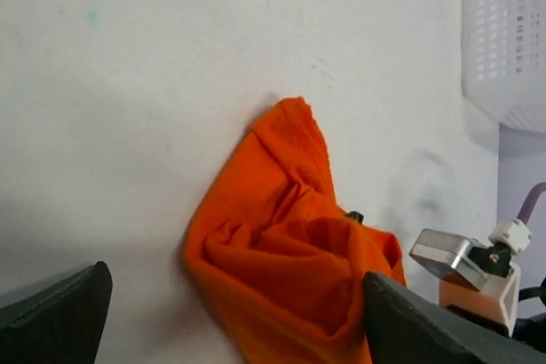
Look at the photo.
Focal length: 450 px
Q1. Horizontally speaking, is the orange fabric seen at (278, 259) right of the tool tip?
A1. yes

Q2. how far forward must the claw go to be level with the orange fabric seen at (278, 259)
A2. 0.016 meters from the fingertips.

